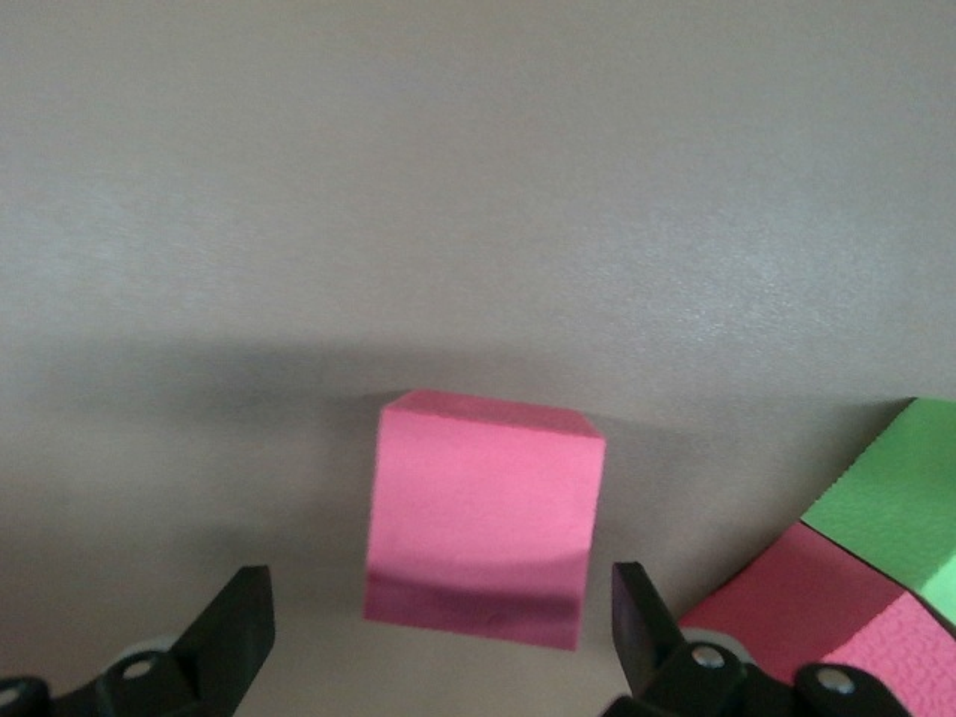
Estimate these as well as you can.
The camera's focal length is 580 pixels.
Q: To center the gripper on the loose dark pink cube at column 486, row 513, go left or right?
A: right
